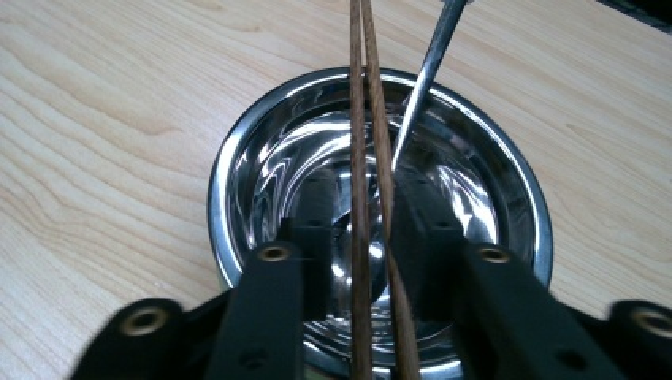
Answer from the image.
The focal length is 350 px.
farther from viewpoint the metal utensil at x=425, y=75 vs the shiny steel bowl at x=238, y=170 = The metal utensil.
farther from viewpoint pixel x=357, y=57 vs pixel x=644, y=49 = Pixel x=644, y=49.
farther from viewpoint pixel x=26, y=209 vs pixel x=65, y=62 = Pixel x=65, y=62.
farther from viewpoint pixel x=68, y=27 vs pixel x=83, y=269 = Pixel x=68, y=27.
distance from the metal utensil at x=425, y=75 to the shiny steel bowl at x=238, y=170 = 99 mm.
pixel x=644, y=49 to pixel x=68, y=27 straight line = 445 mm.
